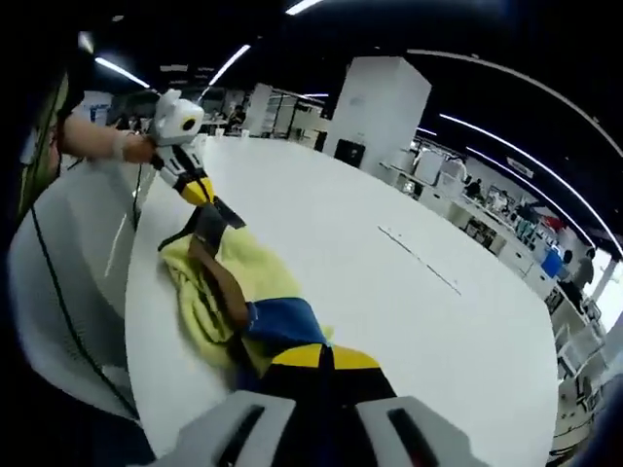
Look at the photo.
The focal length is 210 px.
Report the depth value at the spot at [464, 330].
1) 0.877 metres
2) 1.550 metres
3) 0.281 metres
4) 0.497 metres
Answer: 3)
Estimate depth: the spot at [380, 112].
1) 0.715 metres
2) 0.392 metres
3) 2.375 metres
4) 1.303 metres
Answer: 3)
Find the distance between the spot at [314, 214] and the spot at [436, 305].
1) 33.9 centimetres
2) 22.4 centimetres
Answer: 1)
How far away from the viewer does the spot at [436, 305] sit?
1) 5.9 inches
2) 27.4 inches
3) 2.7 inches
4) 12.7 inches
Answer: 4)
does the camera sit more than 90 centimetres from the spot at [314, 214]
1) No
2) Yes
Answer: 1)
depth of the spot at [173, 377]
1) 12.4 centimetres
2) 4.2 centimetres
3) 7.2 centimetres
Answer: 1)
